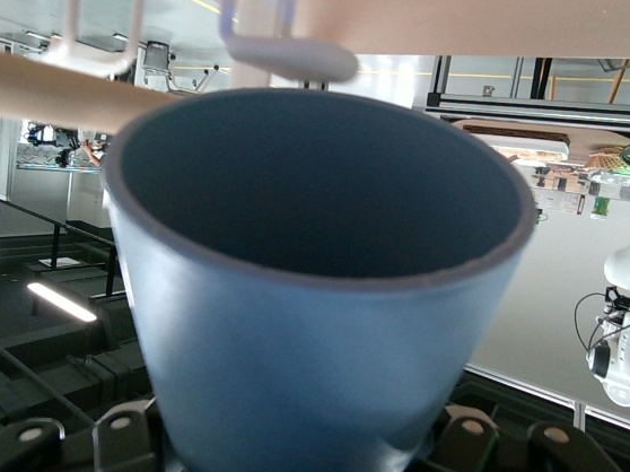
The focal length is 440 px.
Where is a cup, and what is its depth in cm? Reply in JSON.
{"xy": [305, 303], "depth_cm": 5.9}
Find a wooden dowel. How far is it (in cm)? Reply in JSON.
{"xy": [34, 81], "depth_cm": 9.5}
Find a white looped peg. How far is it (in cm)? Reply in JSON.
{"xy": [288, 52], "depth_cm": 10.4}
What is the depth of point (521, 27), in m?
0.47
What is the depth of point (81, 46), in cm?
15.4
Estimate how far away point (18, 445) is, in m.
0.10
